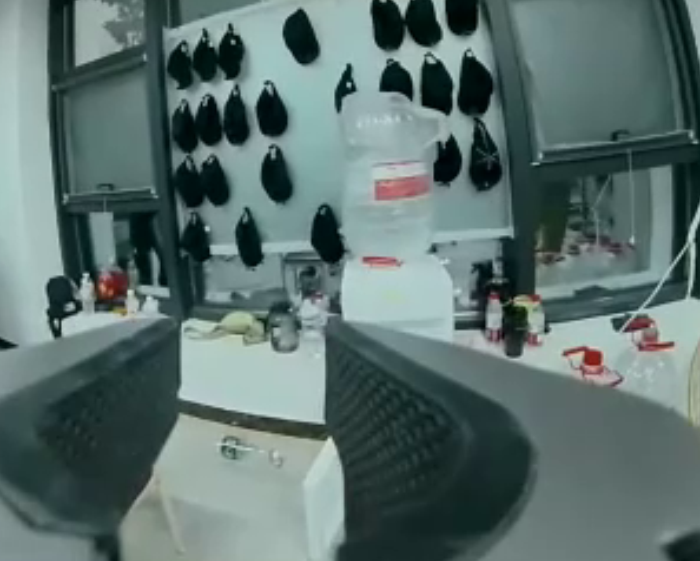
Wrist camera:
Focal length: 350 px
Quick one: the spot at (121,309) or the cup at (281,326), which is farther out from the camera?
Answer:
spot at (121,309)
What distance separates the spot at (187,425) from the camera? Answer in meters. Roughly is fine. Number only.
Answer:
1.63
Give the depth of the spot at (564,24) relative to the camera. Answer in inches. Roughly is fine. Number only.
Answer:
47
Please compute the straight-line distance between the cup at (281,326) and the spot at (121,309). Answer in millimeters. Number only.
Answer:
1084
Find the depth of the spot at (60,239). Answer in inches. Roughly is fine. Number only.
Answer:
73
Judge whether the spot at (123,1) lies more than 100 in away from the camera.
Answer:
no
